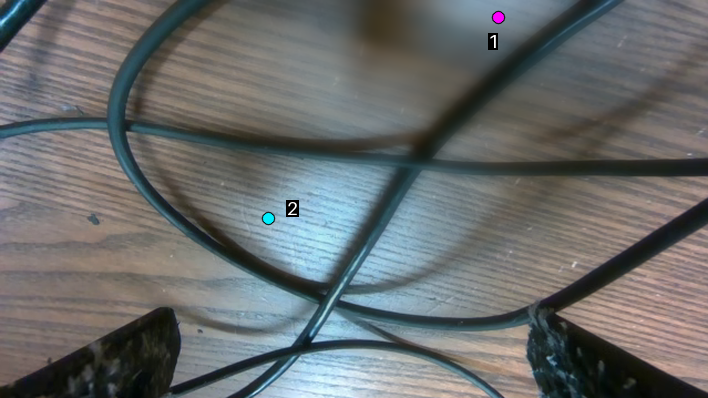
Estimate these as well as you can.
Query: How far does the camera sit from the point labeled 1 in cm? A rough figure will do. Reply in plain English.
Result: Estimated at 9cm.
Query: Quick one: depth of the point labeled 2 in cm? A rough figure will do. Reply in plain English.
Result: Roughly 12cm.
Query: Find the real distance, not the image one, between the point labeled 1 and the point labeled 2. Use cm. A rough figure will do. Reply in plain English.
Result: I get 9cm.
